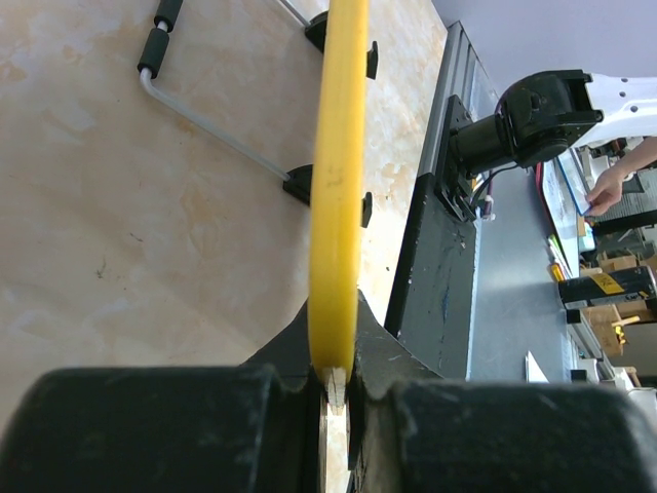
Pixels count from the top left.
(1) Is the spot at (x=294, y=156) more than 70 cm from where the picture was taken?
[A] Yes
[B] No
Solution: [B] No
(2) How far away from the viewer does the spot at (x=236, y=355) sit?
[A] 21 cm
[B] 43 cm
Solution: [A] 21 cm
(3) Distance from the spot at (x=294, y=156) to the spot at (x=236, y=355)?
[A] 7 cm
[B] 14 cm
Solution: [B] 14 cm
(4) For the log: distance between the spot at (x=545, y=92) and the spot at (x=578, y=269)?
[A] 47 cm
[B] 32 cm
[C] 99 cm
[D] 68 cm
Solution: [D] 68 cm
(5) Work out whether the spot at (x=248, y=172) or the spot at (x=545, y=92) is the more distant one.
[A] the spot at (x=545, y=92)
[B] the spot at (x=248, y=172)
Solution: [A] the spot at (x=545, y=92)
(6) Where along the depth axis is the spot at (x=578, y=269), counting from the camera?
[A] 314 cm
[B] 173 cm
[C] 95 cm
Solution: [C] 95 cm
